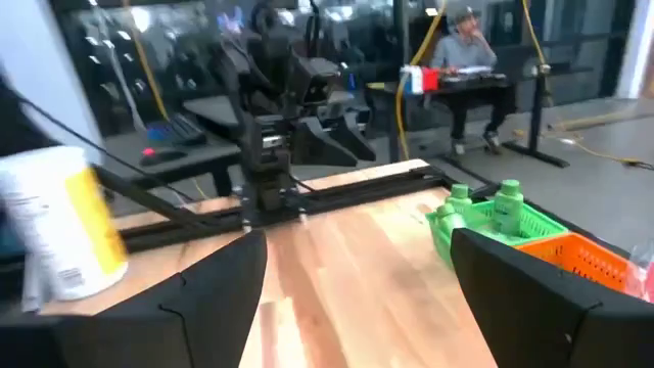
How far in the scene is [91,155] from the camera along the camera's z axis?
55.0cm

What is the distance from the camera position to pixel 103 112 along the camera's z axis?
298.3cm

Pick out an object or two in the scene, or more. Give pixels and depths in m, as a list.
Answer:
- large white tub (61, 225): 0.449 m

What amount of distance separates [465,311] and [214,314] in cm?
40.0

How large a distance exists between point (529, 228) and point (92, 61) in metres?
3.546

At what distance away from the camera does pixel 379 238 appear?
1.865 feet

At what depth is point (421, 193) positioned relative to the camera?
27.95 inches

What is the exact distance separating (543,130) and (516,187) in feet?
12.541

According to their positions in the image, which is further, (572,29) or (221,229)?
(572,29)

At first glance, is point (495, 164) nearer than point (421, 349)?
No

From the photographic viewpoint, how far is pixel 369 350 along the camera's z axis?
1.191 ft

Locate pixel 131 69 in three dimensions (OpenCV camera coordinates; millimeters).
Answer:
(-1834, -1036, 2957)

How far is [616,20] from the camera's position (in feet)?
12.753

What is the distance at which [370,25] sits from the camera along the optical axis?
341.0 cm

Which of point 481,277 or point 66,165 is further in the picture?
point 66,165

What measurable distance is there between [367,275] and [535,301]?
426 millimetres

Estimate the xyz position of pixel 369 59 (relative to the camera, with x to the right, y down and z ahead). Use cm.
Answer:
(37.7, -131.7, 351.0)

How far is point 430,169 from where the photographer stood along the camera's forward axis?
0.784 meters
